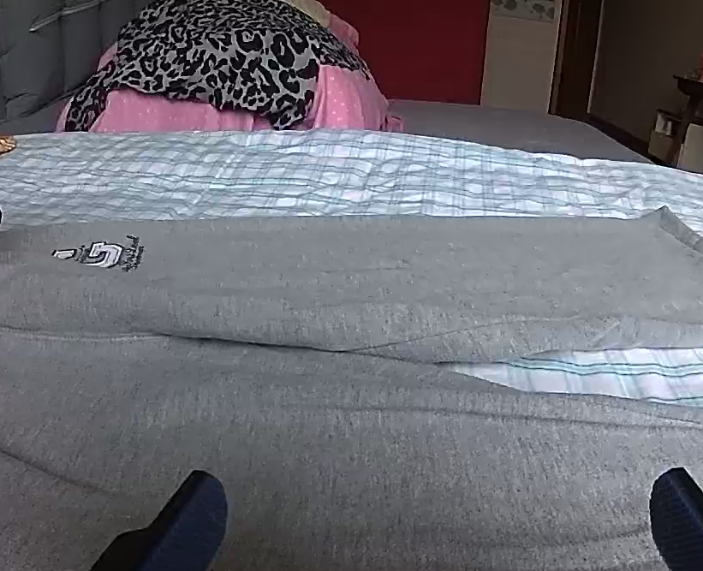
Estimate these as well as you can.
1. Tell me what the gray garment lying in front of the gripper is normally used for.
Being worn as clothing
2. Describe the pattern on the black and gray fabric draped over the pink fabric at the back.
It has a leopard print of black spots on a gray background.
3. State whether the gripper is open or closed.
Open
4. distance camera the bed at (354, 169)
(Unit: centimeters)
Somewhere near 62 centimetres.
